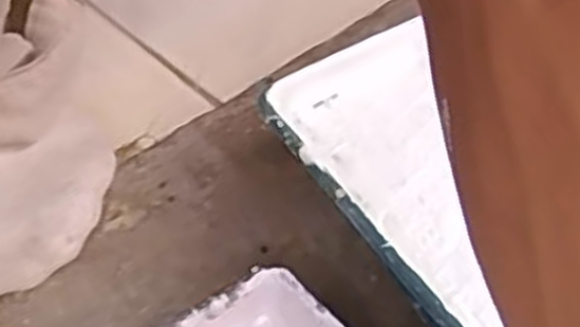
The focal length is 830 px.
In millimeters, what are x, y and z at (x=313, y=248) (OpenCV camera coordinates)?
(12, 43, 427)

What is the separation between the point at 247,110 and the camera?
482mm

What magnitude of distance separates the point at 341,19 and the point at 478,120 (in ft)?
1.148

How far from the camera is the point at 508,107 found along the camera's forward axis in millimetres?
222

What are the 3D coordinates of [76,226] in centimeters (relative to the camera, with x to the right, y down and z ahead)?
(-10.0, 3.0, 41.4)

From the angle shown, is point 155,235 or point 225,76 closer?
point 155,235

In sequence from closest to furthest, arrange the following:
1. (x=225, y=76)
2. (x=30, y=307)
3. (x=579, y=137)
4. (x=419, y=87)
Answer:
(x=579, y=137), (x=30, y=307), (x=419, y=87), (x=225, y=76)

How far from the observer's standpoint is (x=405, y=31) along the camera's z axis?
0.458m

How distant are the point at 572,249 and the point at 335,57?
253 millimetres

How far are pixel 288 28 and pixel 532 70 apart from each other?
35.9 centimetres

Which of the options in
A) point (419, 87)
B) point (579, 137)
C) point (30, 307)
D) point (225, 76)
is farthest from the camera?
point (225, 76)

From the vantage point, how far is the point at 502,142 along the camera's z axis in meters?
0.223

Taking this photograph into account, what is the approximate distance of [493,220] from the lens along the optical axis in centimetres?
23.0

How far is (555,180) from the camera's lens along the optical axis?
8.42 inches

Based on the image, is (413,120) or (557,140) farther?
(413,120)

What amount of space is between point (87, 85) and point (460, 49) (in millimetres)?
326

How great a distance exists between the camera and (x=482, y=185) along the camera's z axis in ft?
0.760

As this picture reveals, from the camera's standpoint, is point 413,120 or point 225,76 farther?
point 225,76

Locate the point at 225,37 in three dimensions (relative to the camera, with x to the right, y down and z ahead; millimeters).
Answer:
(-42, -84, 564)

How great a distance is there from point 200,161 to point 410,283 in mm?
155

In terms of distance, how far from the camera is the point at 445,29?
9.38 inches

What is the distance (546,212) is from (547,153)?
0.051 feet

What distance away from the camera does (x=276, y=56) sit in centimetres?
54.1
